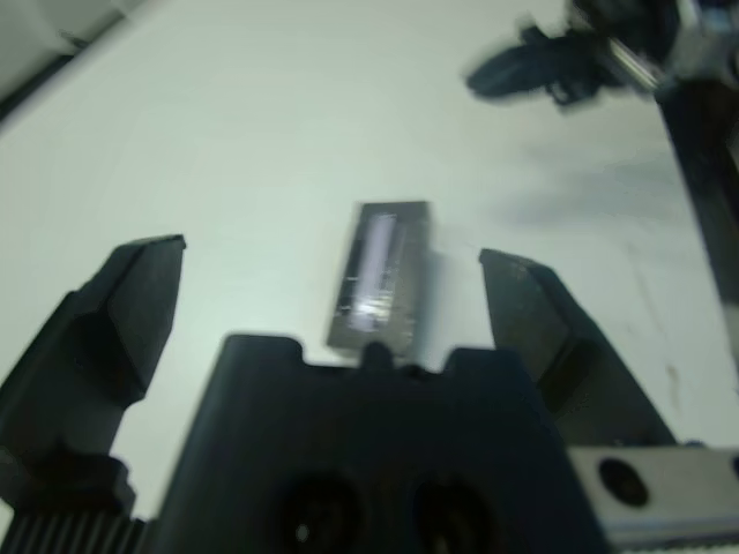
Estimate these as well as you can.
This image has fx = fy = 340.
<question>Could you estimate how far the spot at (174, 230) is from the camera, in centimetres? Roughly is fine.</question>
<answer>approximately 33 centimetres</answer>
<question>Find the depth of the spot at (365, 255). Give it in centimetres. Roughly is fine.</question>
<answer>approximately 27 centimetres</answer>
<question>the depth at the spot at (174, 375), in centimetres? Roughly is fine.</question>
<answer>approximately 25 centimetres</answer>
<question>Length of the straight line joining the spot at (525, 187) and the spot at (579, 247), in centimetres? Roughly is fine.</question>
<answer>approximately 8 centimetres</answer>
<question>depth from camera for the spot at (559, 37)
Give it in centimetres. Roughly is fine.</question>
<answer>approximately 23 centimetres</answer>
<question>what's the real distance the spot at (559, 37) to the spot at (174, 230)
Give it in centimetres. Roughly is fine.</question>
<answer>approximately 35 centimetres</answer>
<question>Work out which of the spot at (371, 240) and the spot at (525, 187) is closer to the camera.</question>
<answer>the spot at (371, 240)</answer>
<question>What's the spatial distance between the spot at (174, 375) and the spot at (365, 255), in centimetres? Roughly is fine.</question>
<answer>approximately 17 centimetres</answer>
